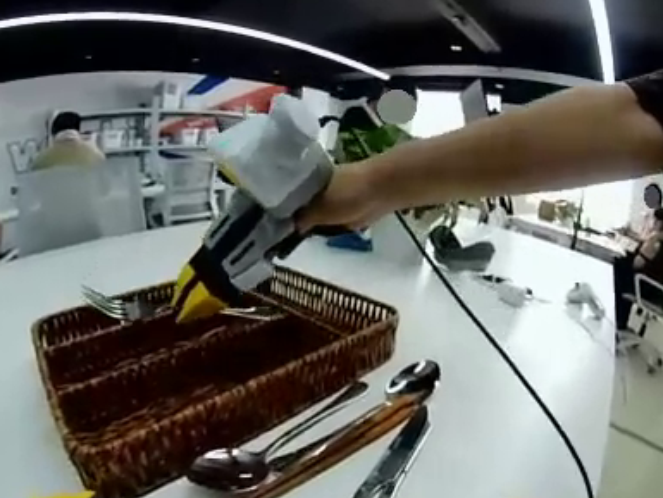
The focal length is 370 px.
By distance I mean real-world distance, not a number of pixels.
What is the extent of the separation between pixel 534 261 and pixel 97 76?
4.525 m

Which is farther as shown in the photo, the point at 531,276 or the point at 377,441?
the point at 531,276

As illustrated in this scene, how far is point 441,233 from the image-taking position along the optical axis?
2.727 ft

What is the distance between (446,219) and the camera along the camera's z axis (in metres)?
0.787

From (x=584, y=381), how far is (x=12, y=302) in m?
0.878

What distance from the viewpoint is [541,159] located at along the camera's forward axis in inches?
9.51

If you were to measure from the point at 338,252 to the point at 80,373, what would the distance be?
626 mm

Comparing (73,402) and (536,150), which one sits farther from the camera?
(536,150)

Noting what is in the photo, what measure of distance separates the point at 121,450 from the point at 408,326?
38.4cm

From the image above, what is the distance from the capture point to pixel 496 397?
0.321 metres

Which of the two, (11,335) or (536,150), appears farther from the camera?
(11,335)

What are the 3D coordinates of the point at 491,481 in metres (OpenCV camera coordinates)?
(0.126, 0.165, 0.212)

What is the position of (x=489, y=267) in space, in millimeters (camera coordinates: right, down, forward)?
(396, 33, 851)

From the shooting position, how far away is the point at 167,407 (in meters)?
0.257

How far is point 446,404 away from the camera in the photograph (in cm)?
30.7

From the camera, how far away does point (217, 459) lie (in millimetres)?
193

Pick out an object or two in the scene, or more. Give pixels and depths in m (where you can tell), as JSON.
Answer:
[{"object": "cable", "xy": [519, 374]}, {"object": "fork", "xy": [117, 311], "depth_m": 0.351}, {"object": "brown wicker tray", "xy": [164, 457], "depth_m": 0.183}]

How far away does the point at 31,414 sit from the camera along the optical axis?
21.6 centimetres
